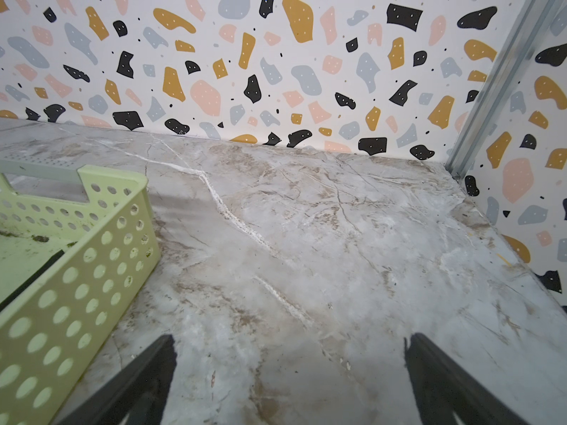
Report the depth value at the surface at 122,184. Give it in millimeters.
Its depth is about 206mm.
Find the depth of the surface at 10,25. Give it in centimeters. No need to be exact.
That's 42cm.
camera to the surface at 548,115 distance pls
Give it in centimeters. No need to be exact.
Close to 31cm.
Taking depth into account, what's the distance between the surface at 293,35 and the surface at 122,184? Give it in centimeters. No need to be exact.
That's roughly 34cm.
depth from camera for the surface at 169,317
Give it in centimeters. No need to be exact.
It's about 20cm away.
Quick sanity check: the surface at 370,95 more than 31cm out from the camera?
Yes
